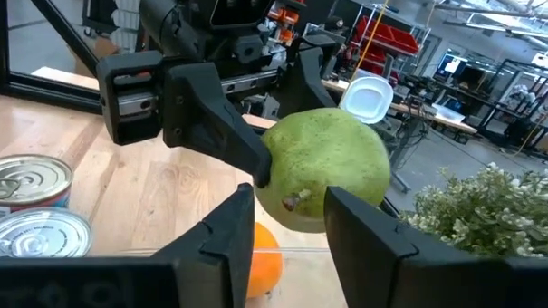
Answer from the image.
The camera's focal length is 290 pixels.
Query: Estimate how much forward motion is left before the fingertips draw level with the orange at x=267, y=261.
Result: 13.4 cm
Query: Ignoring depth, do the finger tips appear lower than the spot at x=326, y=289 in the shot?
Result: no
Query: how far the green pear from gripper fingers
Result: 4.5 cm
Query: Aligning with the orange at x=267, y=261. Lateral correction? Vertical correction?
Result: 0.3 cm left and 15.1 cm down
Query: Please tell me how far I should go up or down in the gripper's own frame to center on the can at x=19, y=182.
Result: 8.1 cm down
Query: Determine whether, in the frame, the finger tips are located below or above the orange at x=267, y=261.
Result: above
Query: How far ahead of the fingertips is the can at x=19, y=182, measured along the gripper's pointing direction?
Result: 16.5 cm
